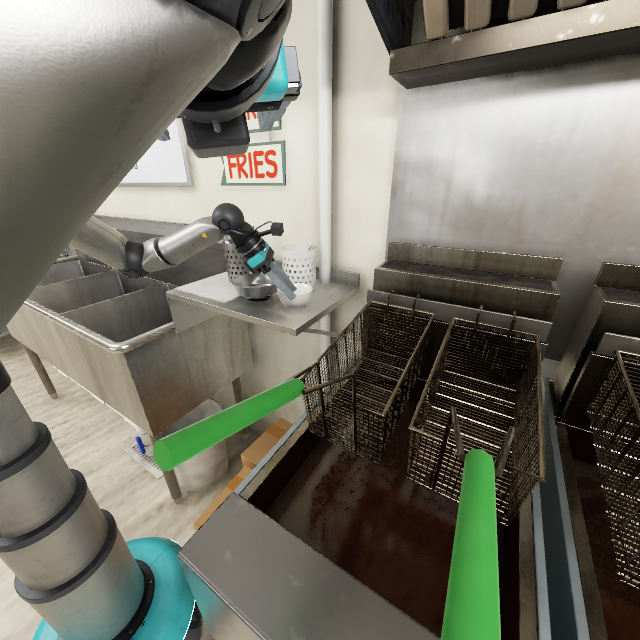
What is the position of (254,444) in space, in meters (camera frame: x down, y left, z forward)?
(0.501, 0.264, 1.159)

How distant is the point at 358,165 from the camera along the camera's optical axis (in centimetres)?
82.6

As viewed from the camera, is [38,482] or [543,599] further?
[38,482]

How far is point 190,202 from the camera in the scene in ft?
4.109

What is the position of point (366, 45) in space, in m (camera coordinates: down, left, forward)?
(-0.677, -0.115, 0.709)

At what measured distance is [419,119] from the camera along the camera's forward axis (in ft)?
2.303

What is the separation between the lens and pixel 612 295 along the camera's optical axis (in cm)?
55.0

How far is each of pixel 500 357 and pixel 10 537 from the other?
0.931 meters

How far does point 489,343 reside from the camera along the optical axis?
0.600 metres

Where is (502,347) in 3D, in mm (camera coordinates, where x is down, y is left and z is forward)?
(57, -381, 600)

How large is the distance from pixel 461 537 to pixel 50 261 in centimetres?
21.7

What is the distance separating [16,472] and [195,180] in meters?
1.103

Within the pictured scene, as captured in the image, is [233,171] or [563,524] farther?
[233,171]

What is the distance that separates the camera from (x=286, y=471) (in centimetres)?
55.1

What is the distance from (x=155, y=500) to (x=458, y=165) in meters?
1.750

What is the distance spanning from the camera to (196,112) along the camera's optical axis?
115mm

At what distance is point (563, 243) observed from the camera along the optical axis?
2.128 feet

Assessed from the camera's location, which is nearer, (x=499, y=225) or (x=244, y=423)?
(x=244, y=423)

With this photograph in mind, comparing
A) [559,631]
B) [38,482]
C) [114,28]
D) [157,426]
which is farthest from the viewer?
[157,426]

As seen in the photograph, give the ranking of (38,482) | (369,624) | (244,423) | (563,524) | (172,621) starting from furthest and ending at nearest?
1. (172,621)
2. (38,482)
3. (563,524)
4. (369,624)
5. (244,423)

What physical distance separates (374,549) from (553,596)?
0.241 m

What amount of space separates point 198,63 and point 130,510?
5.699 ft

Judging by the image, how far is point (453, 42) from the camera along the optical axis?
52.7 centimetres
